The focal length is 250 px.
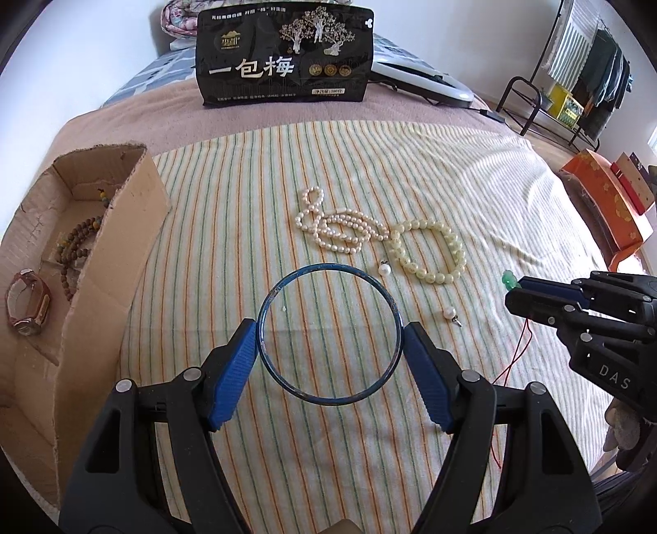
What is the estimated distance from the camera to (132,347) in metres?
0.122

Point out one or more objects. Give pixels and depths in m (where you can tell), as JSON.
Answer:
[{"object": "pearl necklace", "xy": [333, 230]}, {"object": "striped cloth", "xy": [246, 185], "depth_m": 0.199}, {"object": "watch", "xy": [27, 302]}, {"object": "pale bead bracelet", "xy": [429, 278]}, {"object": "orange box", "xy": [608, 210]}, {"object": "blue bangle", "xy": [329, 266]}]

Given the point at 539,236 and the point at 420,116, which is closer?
the point at 539,236

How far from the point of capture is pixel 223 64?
0.757 ft

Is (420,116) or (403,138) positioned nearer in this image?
(403,138)

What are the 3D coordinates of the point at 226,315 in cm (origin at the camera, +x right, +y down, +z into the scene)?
(-6.3, 3.5, 14.4)

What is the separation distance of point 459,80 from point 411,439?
2.108m

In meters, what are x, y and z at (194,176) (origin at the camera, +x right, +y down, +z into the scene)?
(-0.125, -0.076, 0.201)

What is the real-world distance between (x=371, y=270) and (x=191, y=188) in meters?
0.167

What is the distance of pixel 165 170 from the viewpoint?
20.4cm

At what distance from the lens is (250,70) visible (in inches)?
9.68

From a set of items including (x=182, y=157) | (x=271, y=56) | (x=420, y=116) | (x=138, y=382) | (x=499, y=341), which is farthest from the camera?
(x=420, y=116)

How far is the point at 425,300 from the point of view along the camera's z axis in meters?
0.165

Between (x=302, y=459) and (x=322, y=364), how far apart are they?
0.059m

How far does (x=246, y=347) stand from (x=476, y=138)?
39.4 centimetres

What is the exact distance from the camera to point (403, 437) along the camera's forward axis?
117mm

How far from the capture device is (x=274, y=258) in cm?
16.7

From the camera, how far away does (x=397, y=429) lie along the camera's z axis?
120 mm
